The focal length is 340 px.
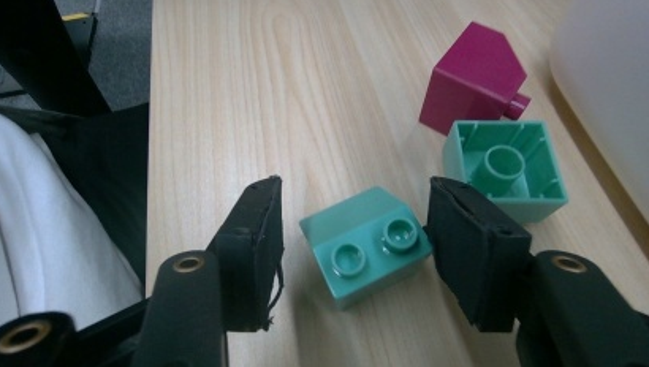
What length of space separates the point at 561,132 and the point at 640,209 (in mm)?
42

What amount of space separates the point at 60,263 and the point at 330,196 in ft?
0.432

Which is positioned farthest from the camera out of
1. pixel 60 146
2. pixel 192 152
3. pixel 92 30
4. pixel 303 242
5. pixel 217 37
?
pixel 92 30

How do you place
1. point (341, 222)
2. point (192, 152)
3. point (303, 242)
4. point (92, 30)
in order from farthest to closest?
1. point (92, 30)
2. point (192, 152)
3. point (303, 242)
4. point (341, 222)

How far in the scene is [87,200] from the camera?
20.7cm

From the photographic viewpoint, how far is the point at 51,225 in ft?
0.558

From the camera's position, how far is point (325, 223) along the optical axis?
11.0 centimetres

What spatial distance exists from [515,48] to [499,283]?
142mm

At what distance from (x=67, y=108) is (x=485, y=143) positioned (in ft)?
1.263

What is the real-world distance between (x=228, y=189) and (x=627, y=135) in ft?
0.481

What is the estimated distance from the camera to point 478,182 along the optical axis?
4.56 inches

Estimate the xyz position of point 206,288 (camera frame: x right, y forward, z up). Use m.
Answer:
(-0.021, 0.061, -0.019)

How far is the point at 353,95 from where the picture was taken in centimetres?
16.1

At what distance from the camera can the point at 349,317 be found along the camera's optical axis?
11.7 cm

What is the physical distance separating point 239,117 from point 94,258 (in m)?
0.100

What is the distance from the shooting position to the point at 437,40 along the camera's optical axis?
6.83 inches

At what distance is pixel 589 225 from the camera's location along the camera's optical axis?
125 mm

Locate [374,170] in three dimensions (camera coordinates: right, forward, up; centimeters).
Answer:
(2.1, 14.2, 0.6)

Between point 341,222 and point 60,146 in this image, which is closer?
point 341,222

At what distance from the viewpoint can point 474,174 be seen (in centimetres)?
12.4

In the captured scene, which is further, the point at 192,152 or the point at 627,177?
the point at 192,152

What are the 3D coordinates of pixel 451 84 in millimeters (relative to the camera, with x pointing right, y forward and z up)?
(46, 124, 36)

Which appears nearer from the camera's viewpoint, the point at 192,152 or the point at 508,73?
the point at 508,73
